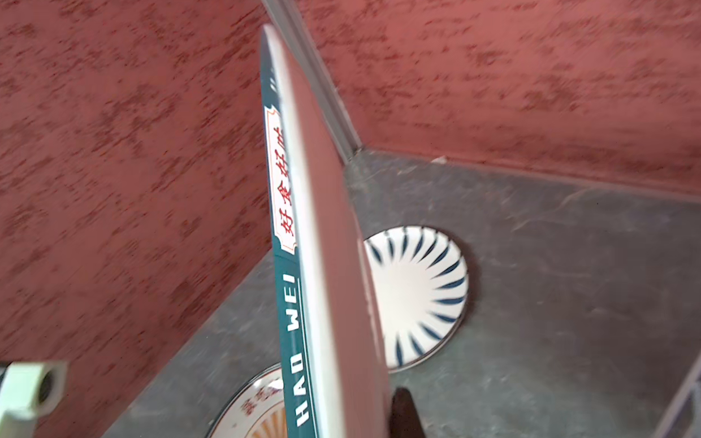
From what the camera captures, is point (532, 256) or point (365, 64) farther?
point (365, 64)

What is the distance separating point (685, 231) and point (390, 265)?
33.6 cm

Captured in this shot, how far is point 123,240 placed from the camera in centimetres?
58.3

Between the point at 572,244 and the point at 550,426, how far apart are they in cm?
19.6

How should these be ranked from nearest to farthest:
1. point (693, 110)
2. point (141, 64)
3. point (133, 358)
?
point (693, 110)
point (141, 64)
point (133, 358)

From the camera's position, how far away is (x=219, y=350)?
1.906 feet

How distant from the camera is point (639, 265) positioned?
391 mm

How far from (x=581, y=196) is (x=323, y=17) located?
47.8cm

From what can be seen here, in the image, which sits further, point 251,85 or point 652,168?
point 251,85

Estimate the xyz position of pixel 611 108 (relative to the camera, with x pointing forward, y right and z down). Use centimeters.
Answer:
(42.2, 30.3, -12.1)

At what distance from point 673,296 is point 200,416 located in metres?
0.555

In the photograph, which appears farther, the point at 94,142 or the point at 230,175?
the point at 230,175

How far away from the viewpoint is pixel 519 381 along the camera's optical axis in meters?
0.372

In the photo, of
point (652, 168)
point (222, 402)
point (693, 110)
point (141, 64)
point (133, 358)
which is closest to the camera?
point (693, 110)

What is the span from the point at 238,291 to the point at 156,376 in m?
0.159

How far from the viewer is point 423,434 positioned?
0.256 feet

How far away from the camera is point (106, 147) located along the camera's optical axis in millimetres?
544

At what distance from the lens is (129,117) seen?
1.823 feet

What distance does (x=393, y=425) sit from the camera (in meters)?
0.081

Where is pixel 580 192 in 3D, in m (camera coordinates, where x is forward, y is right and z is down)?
(0.482, 0.301, -0.033)

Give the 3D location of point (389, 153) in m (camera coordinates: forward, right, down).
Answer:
(0.771, 0.082, -0.127)

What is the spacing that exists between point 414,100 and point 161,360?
583 mm

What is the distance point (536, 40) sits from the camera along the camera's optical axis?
1.386 feet
